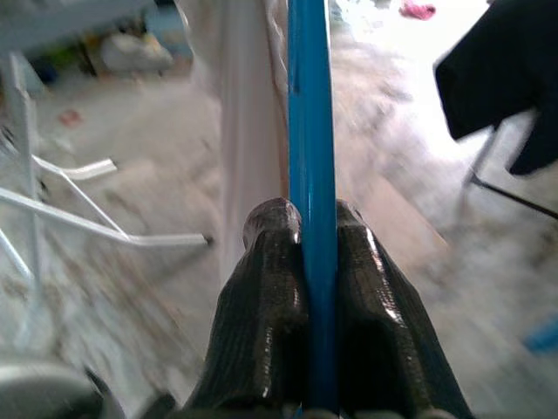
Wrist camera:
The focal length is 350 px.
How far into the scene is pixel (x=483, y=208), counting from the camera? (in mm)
1053 mm.
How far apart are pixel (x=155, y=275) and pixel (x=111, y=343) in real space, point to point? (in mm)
190 mm.
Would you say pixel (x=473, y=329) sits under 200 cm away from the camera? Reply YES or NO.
YES.
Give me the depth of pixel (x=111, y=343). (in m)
0.837 m.
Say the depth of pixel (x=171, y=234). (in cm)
102.9 cm.
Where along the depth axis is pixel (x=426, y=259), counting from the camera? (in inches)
37.2 in.
